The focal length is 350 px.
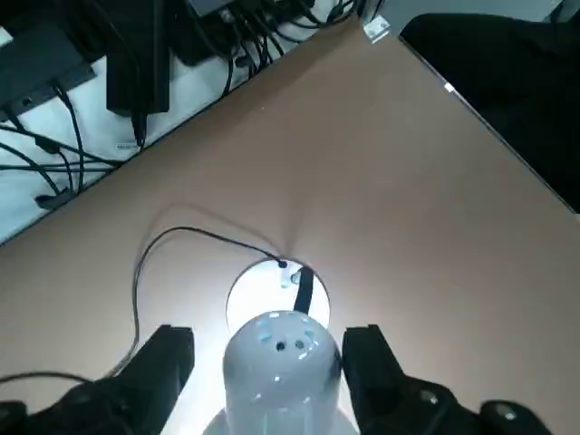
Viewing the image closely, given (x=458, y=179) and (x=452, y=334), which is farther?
(x=458, y=179)

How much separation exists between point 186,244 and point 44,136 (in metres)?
0.260

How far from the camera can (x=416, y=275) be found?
520 millimetres

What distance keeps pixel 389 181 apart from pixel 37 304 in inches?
20.46

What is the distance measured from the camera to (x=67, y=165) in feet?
1.579

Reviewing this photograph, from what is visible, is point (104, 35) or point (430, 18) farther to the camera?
point (430, 18)

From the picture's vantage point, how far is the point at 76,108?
522mm

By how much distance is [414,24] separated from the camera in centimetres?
103.1

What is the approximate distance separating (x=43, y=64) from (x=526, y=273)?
78.7 centimetres

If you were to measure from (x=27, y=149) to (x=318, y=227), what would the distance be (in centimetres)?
43.1

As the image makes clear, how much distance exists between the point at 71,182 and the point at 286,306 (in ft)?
1.138

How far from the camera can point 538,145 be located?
2.832 ft

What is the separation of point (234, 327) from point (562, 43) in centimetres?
105.5

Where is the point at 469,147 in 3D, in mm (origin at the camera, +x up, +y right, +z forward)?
(125, 299, 589)

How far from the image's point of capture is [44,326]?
0.440m

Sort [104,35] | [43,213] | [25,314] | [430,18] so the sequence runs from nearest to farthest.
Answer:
[25,314] < [43,213] < [104,35] < [430,18]

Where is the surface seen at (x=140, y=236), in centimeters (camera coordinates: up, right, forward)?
(-2.2, -21.1, 48.3)

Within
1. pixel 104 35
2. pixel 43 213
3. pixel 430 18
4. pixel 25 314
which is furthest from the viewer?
pixel 430 18

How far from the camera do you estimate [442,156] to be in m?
0.577

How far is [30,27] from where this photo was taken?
0.534 m

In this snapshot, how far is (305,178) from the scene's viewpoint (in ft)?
1.761

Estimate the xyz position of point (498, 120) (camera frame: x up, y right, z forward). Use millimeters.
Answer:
(266, 547, 923)

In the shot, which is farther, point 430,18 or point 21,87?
point 430,18
